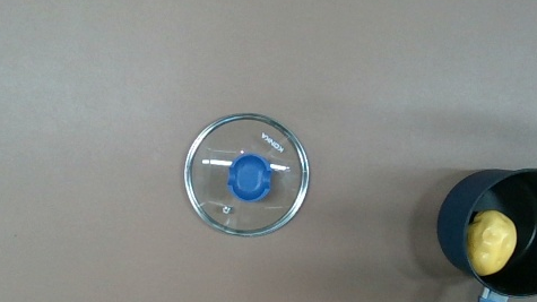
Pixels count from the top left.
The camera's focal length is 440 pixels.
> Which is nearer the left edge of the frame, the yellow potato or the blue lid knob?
the blue lid knob
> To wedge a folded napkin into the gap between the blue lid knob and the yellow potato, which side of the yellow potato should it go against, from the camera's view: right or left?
left
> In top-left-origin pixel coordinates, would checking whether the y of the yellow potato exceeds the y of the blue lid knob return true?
yes
